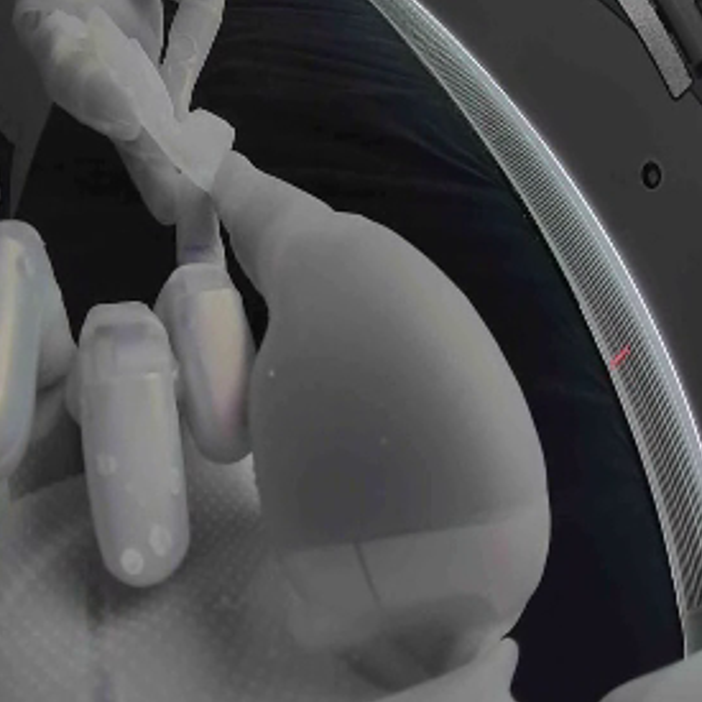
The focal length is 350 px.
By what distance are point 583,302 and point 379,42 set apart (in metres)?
1.452

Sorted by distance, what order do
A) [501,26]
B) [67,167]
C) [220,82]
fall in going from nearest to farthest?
1. [67,167]
2. [220,82]
3. [501,26]

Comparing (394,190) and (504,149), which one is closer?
(394,190)

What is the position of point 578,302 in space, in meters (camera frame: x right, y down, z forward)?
(0.939, -0.118, 1.278)

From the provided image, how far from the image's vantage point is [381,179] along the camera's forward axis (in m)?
1.117

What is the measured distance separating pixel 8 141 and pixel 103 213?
43.5 cm

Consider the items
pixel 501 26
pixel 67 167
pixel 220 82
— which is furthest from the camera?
pixel 501 26

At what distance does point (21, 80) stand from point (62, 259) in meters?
0.381

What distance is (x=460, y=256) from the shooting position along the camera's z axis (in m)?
1.135

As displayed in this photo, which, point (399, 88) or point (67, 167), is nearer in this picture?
point (67, 167)

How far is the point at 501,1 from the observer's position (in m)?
1.202

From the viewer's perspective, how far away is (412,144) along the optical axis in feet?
4.197

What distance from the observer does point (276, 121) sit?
1.022m

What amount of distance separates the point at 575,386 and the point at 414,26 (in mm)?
1698

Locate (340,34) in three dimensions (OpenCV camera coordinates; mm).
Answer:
(5, -1287, 1456)

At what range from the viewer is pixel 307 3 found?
1.498 meters

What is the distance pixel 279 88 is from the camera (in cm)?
109.9

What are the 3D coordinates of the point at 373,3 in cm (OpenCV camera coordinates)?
(24.9, -181.7, 181.7)

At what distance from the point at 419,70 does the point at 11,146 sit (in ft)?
6.133

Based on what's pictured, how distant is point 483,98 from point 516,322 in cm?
92.3

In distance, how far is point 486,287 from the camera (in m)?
1.131

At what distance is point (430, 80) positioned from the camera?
1.588m
